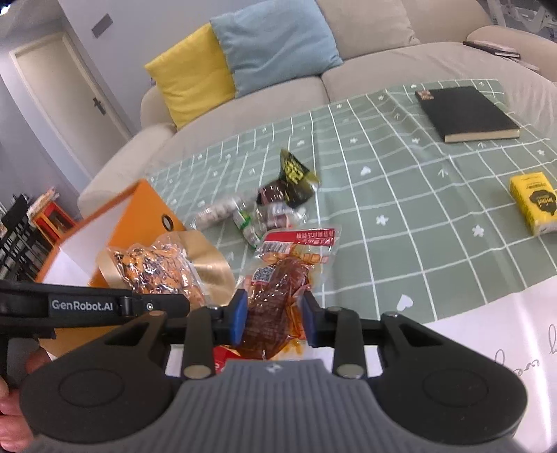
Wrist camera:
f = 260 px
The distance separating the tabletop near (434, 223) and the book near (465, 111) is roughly 0.260 metres.
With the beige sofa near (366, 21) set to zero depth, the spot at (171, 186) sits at -0.100 metres.
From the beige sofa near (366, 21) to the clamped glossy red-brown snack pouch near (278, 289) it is 1.081 metres.
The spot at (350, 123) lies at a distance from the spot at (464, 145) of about 0.228 metres.
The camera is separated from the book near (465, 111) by 0.311 metres.
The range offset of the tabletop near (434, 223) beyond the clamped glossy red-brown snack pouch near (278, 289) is 0.083 metres.
